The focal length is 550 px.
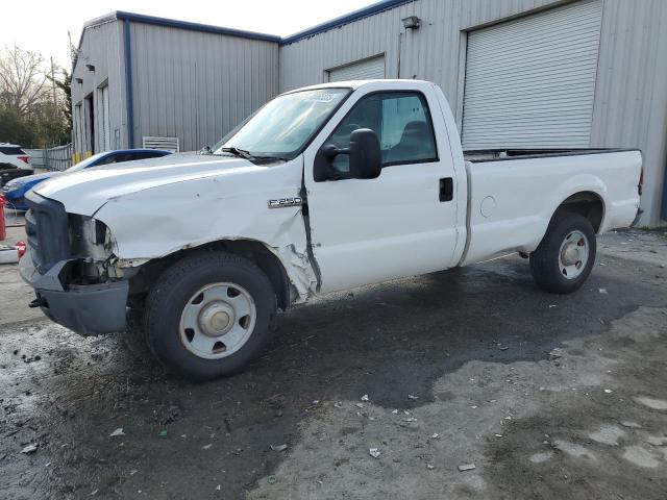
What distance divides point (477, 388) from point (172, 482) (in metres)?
2.05

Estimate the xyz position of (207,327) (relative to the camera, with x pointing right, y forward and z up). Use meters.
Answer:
(-0.84, 3.68, -0.52)

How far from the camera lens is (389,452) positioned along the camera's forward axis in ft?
9.74

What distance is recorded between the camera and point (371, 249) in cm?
429

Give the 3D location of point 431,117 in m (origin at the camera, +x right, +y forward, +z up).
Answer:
(0.84, 4.71, 1.13)

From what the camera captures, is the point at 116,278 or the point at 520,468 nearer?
the point at 520,468

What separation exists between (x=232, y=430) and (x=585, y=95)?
995 cm

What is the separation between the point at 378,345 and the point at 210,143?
15.8 m

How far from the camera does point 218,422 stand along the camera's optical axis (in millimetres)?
3311

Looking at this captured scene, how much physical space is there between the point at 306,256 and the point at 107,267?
134 cm

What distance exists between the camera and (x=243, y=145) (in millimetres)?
4586

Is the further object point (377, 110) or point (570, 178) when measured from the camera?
point (570, 178)

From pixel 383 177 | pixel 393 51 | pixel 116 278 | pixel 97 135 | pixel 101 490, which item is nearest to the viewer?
pixel 101 490

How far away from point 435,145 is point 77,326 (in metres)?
3.06

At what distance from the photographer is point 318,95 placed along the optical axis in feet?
15.0

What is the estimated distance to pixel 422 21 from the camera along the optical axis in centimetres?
1386

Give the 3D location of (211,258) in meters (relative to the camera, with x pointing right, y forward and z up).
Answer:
(-0.81, 3.65, -0.06)

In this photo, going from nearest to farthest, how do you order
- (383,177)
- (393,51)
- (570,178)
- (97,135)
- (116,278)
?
(116,278), (383,177), (570,178), (393,51), (97,135)

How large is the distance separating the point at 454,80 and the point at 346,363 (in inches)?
419

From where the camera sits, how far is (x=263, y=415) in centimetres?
339

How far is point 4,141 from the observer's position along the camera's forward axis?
4984 centimetres

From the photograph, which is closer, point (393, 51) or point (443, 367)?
point (443, 367)

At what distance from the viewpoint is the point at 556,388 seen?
3734 mm
